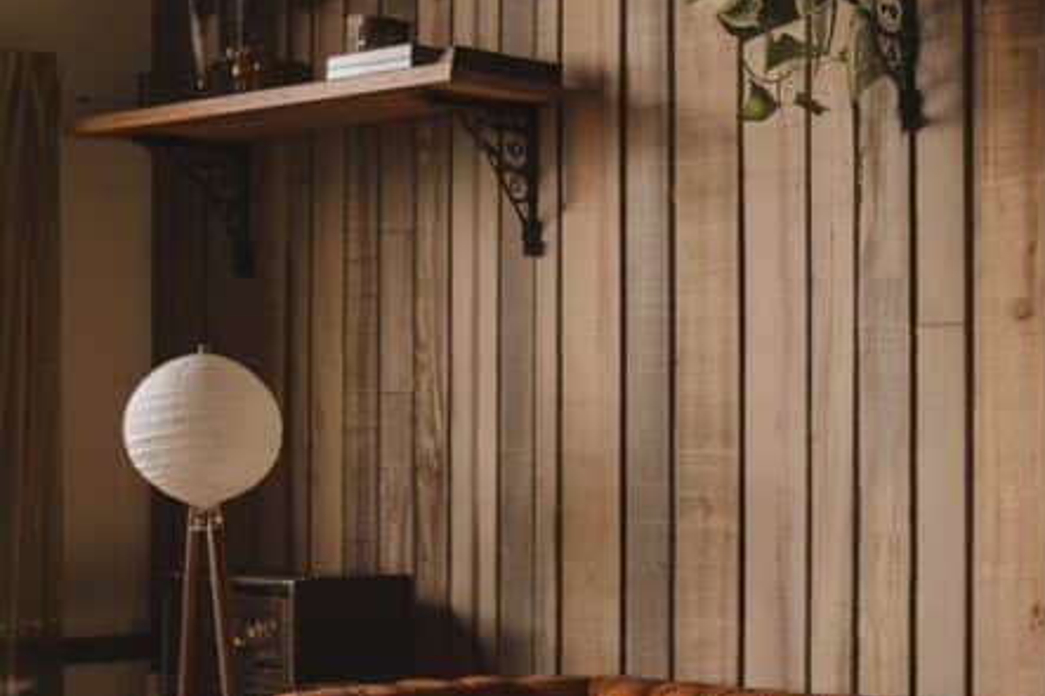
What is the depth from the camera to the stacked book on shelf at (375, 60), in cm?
505.1
